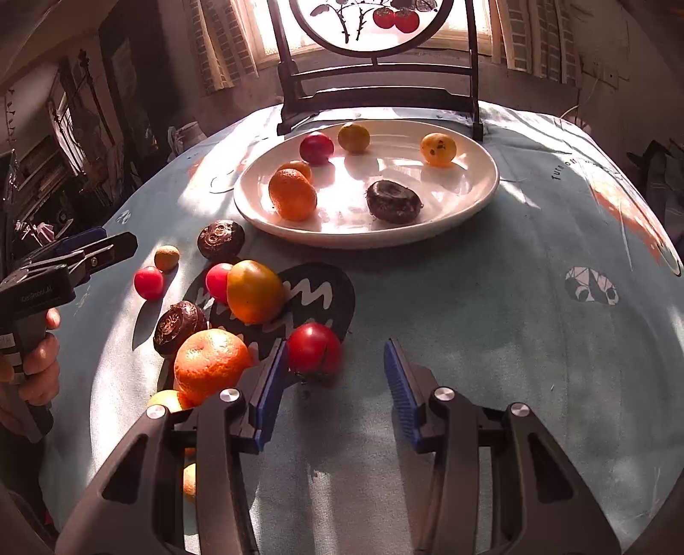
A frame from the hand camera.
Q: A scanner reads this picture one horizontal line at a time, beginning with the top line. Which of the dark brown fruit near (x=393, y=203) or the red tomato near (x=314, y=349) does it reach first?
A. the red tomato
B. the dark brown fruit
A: B.
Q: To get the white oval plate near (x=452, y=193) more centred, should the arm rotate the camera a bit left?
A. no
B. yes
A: A.
